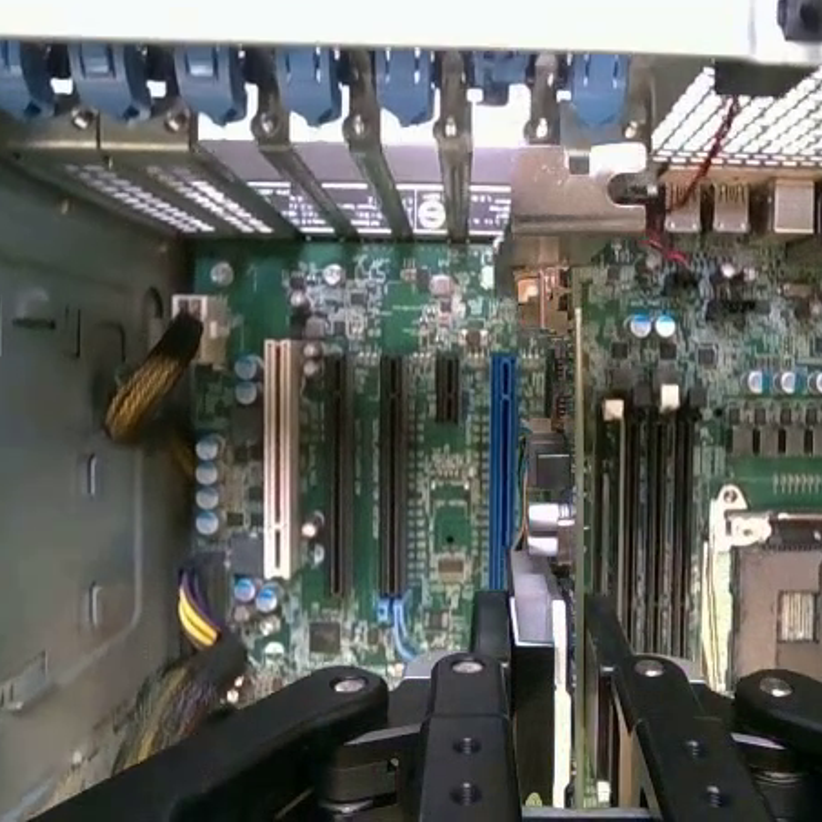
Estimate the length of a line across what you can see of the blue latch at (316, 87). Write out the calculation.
Real size: about 1.2 cm
Opposite edges: (280, 87), (339, 87)
Size in pixels = 339 - 280 = 59 px
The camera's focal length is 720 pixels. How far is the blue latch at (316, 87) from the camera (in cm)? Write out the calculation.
Depth = focal length * real size / size in pixels = 720 * 1.2 / 59 = 14.6 cm
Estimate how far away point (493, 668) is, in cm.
10.8
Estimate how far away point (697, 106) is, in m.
0.18
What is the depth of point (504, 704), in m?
0.10
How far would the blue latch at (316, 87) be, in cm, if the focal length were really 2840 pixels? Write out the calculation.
Depth = focal length * real size / size in pixels = 2840 * 1.2 / 59 = 57.8 cm
